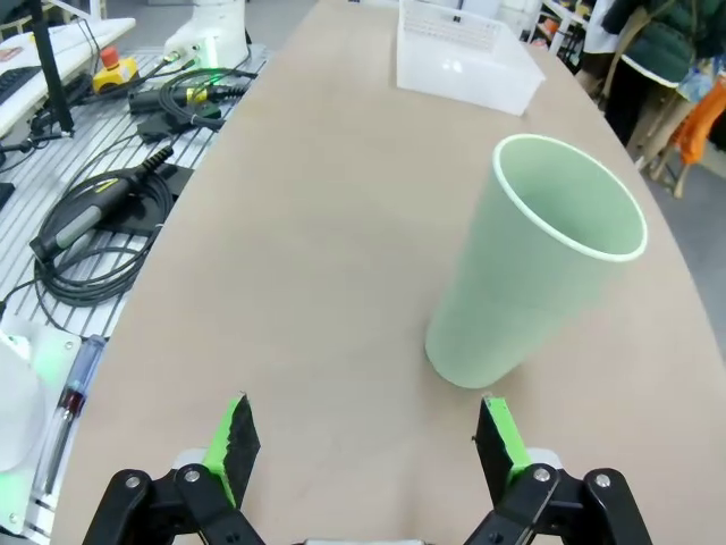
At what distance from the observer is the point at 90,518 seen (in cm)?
18.6

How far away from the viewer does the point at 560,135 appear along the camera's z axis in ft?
1.78

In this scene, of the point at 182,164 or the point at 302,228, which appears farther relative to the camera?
the point at 182,164

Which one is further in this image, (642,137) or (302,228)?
(642,137)

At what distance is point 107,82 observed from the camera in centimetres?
64.6

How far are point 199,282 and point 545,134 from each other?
0.50m

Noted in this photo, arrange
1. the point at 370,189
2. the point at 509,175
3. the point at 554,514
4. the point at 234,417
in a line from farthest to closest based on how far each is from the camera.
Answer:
the point at 370,189
the point at 509,175
the point at 234,417
the point at 554,514

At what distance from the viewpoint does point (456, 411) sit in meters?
0.27

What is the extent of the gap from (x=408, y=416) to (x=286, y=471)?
0.287 feet

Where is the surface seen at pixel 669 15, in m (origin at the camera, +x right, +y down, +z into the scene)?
(1.271, -1.138, 1.094)

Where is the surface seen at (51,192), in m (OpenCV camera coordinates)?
(-0.504, -0.154, 0.515)

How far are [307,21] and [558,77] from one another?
0.52 meters

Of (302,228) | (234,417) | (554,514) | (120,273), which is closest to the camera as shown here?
(554,514)

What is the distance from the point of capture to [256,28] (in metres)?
2.59

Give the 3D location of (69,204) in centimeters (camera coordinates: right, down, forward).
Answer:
(-43.1, -12.1, 48.6)

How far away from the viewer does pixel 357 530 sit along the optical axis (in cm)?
21.5

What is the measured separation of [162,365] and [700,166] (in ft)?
13.82

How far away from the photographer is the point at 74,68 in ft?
2.18

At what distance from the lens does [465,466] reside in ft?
0.81

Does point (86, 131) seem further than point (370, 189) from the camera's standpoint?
Yes

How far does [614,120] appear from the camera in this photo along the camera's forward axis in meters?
1.64

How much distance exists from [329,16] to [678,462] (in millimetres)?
896

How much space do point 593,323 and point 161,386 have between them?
0.36 meters
